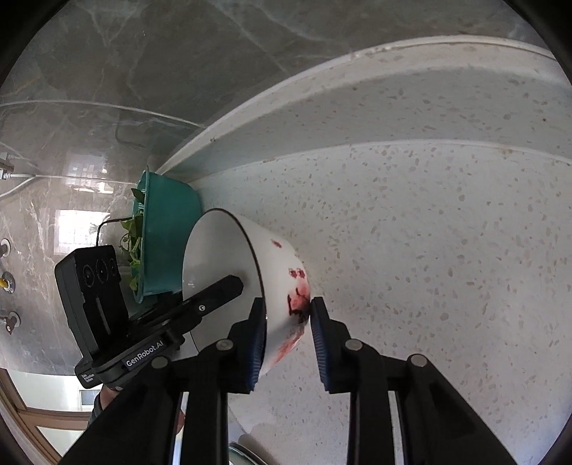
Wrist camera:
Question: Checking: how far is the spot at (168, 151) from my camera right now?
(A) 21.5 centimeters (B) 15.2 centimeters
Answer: A

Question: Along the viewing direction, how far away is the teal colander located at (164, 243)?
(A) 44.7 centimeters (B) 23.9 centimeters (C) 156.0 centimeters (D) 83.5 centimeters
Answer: B

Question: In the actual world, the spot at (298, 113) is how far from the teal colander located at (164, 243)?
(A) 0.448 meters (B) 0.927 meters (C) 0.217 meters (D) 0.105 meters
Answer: C

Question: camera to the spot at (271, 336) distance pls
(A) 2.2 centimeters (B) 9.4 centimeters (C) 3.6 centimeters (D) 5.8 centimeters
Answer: B

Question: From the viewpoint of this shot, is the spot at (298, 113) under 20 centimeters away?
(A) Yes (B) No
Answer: A

